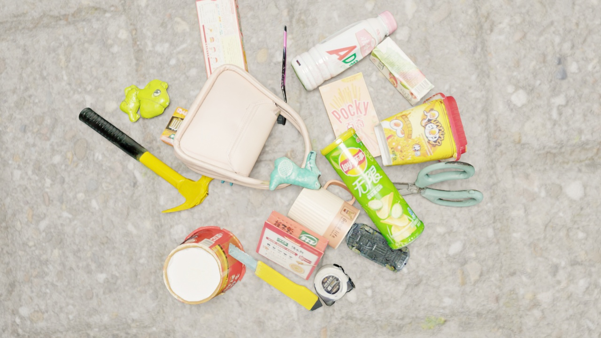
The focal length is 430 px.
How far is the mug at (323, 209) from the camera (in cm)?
78.4
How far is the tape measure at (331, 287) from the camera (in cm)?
80.2
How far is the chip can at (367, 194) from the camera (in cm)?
74.7
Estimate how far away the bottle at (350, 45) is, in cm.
77.8
